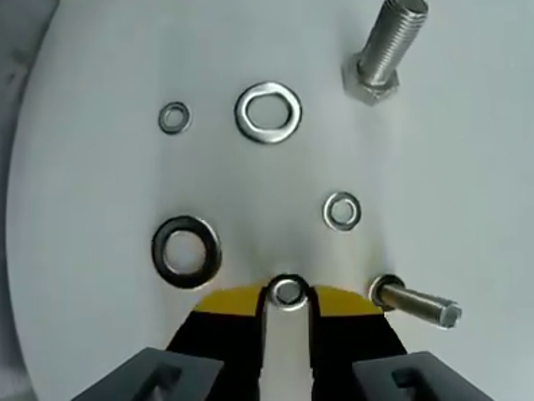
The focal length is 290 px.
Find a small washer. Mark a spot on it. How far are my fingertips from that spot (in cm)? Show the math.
Where the fingertips would meet: pixel (284, 292), depth ≈ 12.5 cm
Small washer: pixel (339, 199), depth ≈ 13.6 cm
Ahead = object depth - fingertip depth = 13.6 - 12.5 = 1.1 cm
Right of the fingertips ≈ 2.7 cm
Down from the fingertips ≈ -4.4 cm
Straight-line distance = sqrt(ahead^2 + right^2 + down^2) = sqrt(1.1^2 + 2.7^2 + (-4.4)^2) = 5.3 cm
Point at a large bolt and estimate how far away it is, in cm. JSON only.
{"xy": [368, 73], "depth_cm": 13.6}
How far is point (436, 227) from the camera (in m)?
0.132
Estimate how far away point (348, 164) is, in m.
0.141
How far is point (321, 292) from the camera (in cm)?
9.7
